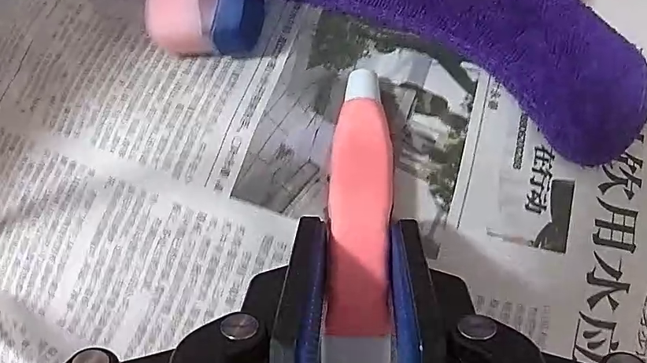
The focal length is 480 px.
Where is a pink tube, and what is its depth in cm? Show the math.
Position in the image: (360, 198)
Edge pixels: (328, 230), (389, 233)
Apparent size = sqrt((389 - 328)^2 + (233 - 230)^2) = 61 px
Actual size: about 1.5 cm
Depth = focal length * actual size / apparent size = 480 * 1.5 / 61 = 11.8 cm
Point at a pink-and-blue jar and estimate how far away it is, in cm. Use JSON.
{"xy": [203, 4], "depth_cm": 13.8}
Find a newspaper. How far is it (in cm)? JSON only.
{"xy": [71, 204], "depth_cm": 12.6}
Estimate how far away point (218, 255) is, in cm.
12.2
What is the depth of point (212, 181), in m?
0.133
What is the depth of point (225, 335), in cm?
7.5
